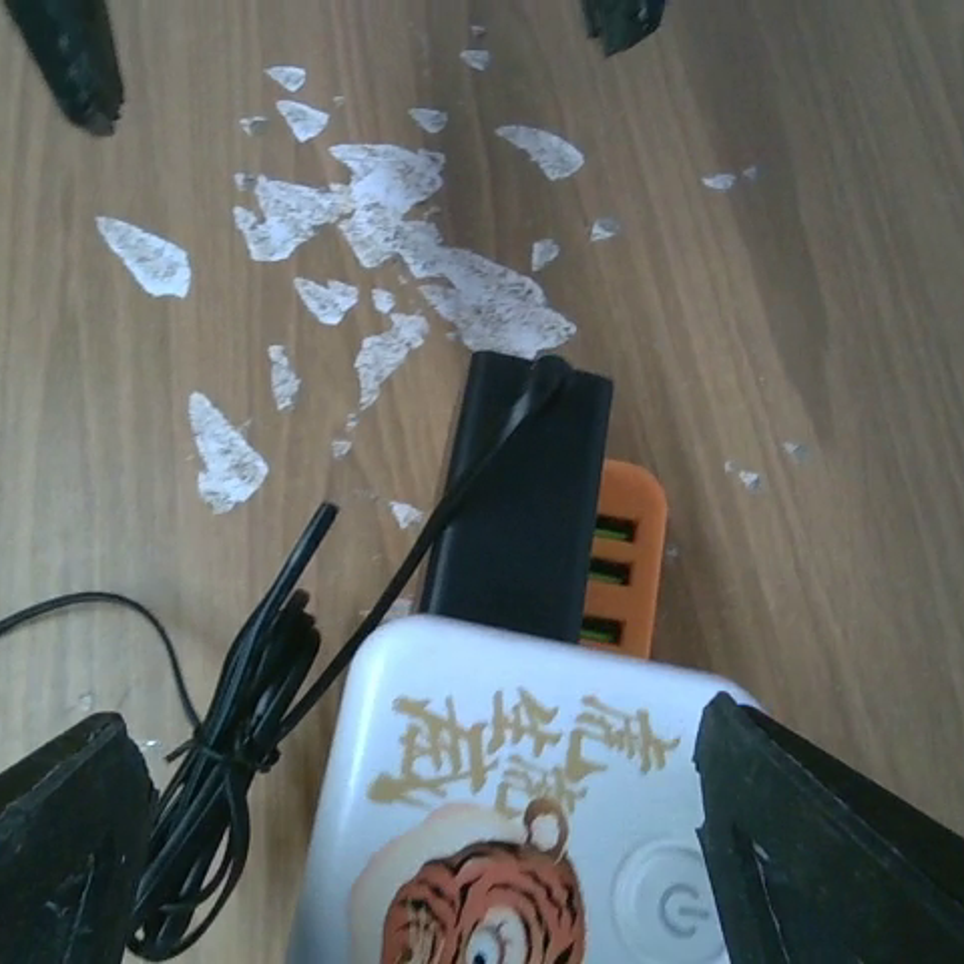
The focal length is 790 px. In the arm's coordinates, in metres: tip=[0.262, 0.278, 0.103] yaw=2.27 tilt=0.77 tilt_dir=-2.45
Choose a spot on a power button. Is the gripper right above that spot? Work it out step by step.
Power button: pixel (667, 918)
Spot straight below the gripper: (422, 755)
Gap right in the picture ≈ 0.029 m
Gap up in the picture ≈ -0.019 m
Picture right, in the arm's axes = (cos(yaw), sin(yaw)) = (cos(2.27), sin(2.27)) = (-0.644, 0.765)
Picture up, in the arm's axes = (-sin(yaw), cos(yaw)) = (-0.765, -0.644)
Move = gap right × picture right + gap up × picture up = 0.029 × (-0.644, 0.765) + (-0.019) × (-0.765, -0.644) = (-0.004, 0.034) m
Target = tip + move = (0.262, 0.278) + (-0.004, 0.034) = (0.258, 0.312) m
Distance to move = √((-0.004)² + 0.034²) = 0.034 m
Lined up (within 0.02 m)? 0.034 ≥ 0.02, so no
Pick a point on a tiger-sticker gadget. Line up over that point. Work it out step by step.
Tiger-sticker gadget: pixel (480, 888)
Spot straight below the gripper: (422, 755)
Gap right in the picture ≈ 0.007 m
Gap up in the picture ≈ -0.015 m
Picture right, in the arm's axes = (cos(yaw), sin(yaw)) = (cos(2.27), sin(2.27)) = (-0.644, 0.765)
Picture up, in the arm's axes = (-sin(yaw), cos(yaw)) = (-0.765, -0.644)
Move = gap right × picture right + gap up × picture up = 0.007 × (-0.644, 0.765) + (-0.015) × (-0.765, -0.644) = (0.007, 0.015) m
Target = tip + move = (0.262, 0.278) + (0.007, 0.015) = (0.269, 0.293) m
Distance to move = √(0.007² + 0.015²) = 0.017 m
Already lined up (within 0.02 m)? 0.017 < 0.02, so yes
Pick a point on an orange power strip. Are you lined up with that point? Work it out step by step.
Orange power strip: pixel (627, 551)
Spot straight below the gripper: (422, 755)
Gap right in the picture ≈ 0.043 m
Gap up in the picture ≈ 0.039 m
Picture right, in the arm's axes = (cos(yaw), sin(yaw)) = (cos(2.27), sin(2.27)) = (-0.644, 0.765)
Picture up, in the arm's axes = (-sin(yaw), cos(yaw)) = (-0.765, -0.644)
Move = gap right × picture right + gap up × picture up = 0.043 × (-0.644, 0.765) + 0.039 × (-0.765, -0.644) = (-0.058, 0.008) m
Target = tip + move = (0.262, 0.278) + (-0.058, 0.008) = (0.204, 0.286) m
Distance to move = √((-0.058)² + 0.008²) = 0.059 m
Lined up (within 0.02 m)? 0.059 ≥ 0.02, so no
